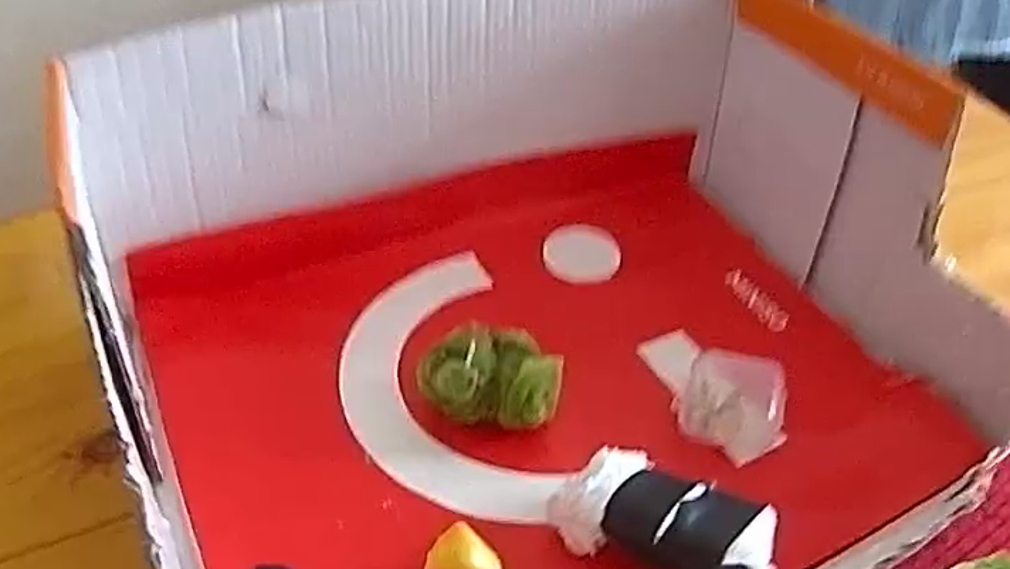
Input: Which way would you flick the black-and-white roll at (675, 510), left or right from the camera's view, to shrink its gap to the green pompom at (478, 376)?
Output: left
Input: If this photo were printed on clear film and viewed from the front, would the green pompom at (478, 376) be on the right or left of the black-and-white roll at (675, 510)?
Output: left
